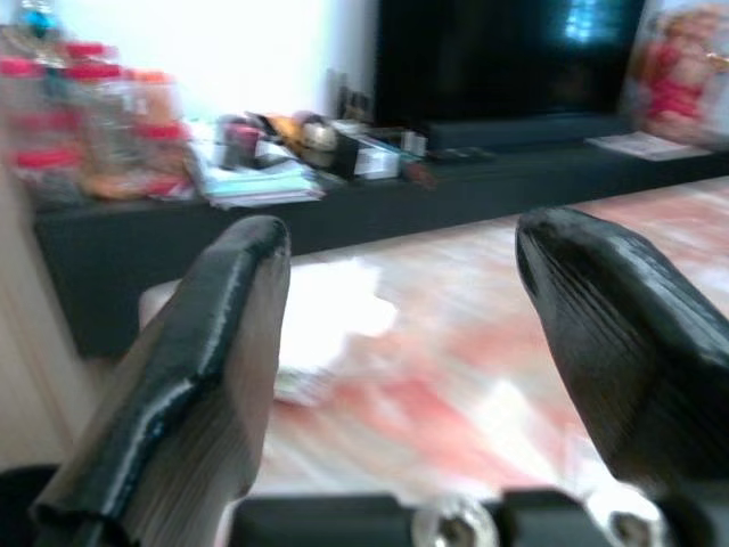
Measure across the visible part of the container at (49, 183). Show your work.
Real size ≈ 10.7 cm
Edge pixels: (44, 150), (53, 208)
Size in pixels = sqrt((53 - 44)^2 + (208 - 150)^2) = 59 px
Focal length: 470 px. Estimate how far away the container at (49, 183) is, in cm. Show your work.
Distance = focal length * real size / size in pixels = 470 * 10.7 / 59 = 85.2 cm
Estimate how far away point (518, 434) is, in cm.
23.5
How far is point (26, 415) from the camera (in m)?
0.842
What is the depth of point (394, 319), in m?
0.323
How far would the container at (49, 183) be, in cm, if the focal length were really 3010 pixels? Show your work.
Distance = focal length * real size / size in pixels = 3010 * 10.7 / 59 = 545.9 cm
